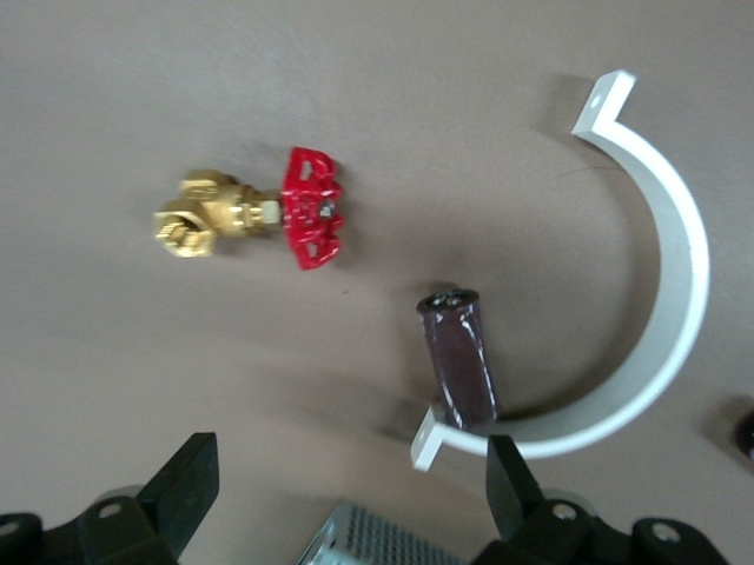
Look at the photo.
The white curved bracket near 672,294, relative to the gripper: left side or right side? right
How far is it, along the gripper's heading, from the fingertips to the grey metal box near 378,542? 7.5 cm along the approach axis.
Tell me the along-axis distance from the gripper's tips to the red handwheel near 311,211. Around 2.5 cm forward.
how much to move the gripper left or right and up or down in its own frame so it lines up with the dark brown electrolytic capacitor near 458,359 The gripper should go 4.7 cm right and 2.4 cm up.
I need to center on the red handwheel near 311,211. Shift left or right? That's left.
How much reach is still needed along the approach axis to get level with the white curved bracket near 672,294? The white curved bracket near 672,294: 5.5 cm.
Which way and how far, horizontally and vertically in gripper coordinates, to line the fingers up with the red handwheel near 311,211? The sideways and vertical offset from the gripper's axis to the red handwheel near 311,211 is 1.7 cm left and 9.1 cm up.
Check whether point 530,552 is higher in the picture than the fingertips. No.
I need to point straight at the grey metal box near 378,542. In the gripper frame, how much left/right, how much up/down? To center the grey metal box near 378,542 on the tool axis, the gripper moves 0.9 cm right and 8.3 cm down.
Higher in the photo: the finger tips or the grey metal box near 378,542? In the photo, the finger tips appear higher than the grey metal box near 378,542.
